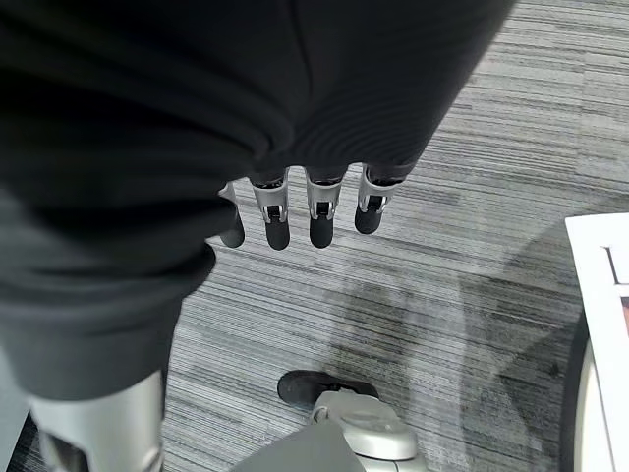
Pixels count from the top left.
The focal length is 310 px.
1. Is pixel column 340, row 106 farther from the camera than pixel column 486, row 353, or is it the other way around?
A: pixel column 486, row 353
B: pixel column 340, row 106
A
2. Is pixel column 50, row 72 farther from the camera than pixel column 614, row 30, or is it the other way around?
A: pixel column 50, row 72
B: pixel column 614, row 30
B
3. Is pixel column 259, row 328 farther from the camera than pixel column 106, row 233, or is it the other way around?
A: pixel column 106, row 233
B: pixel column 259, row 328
B
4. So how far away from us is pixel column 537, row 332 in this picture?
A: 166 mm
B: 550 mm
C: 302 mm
B
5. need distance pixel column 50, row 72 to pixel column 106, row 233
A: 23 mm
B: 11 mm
A
